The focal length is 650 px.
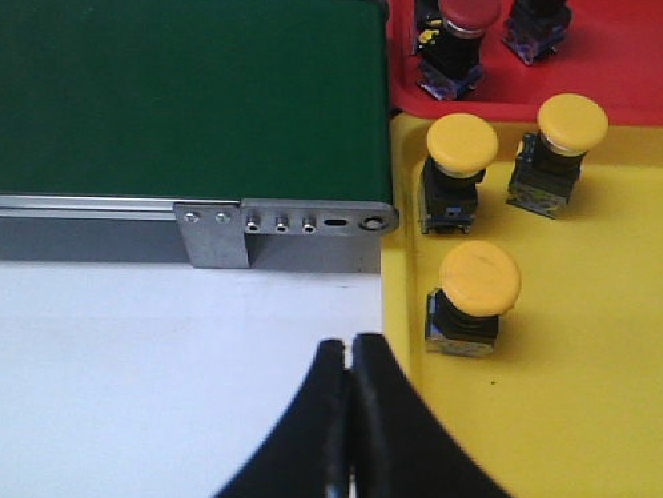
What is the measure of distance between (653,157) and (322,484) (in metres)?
0.413

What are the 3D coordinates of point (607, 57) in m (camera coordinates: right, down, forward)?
(0.202, -0.140, 0.470)

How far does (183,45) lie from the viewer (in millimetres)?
373

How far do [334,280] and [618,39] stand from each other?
0.954 feet

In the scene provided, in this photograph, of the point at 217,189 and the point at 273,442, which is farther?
the point at 217,189

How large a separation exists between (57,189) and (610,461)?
1.006 feet

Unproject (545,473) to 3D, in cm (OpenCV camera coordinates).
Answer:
(10.7, 11.1, 33.4)

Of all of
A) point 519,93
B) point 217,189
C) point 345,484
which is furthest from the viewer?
point 519,93

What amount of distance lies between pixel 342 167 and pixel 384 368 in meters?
0.246

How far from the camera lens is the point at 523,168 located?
381mm

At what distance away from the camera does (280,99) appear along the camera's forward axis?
1.172 feet

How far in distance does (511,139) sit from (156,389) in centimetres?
25.7

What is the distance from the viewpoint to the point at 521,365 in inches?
14.17

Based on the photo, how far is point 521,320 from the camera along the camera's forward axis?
372mm

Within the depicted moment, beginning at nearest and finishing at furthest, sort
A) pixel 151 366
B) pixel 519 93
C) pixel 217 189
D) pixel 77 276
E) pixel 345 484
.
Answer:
1. pixel 345 484
2. pixel 217 189
3. pixel 151 366
4. pixel 77 276
5. pixel 519 93

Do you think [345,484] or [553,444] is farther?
[553,444]

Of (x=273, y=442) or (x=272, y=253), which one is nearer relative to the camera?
(x=273, y=442)

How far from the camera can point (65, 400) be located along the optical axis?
34.8cm

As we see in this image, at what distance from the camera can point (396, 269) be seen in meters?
0.357

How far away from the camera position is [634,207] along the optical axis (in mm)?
409

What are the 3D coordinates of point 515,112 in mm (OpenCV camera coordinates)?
(115, -85, 403)

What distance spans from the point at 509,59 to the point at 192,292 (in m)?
0.277

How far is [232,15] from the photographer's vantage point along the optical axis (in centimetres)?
38.6
